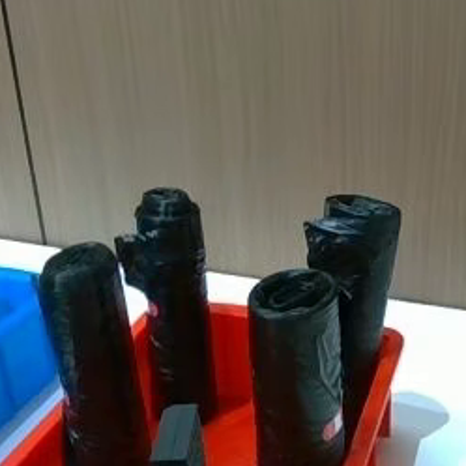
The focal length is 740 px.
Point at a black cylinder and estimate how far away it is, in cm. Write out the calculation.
Pixel: (291, 305)
Opposite edges: (257, 424), (341, 420)
Span in pixels = sqrt((341 - 257)**2 + (424 - 420)**2) = 84 px
Real span ~ 4.1 cm
Distance = focal length * real span / span in pixels = 740 * 4.1 / 84 = 36.1 cm
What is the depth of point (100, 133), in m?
0.699
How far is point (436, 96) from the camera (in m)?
0.586
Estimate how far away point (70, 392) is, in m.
0.378
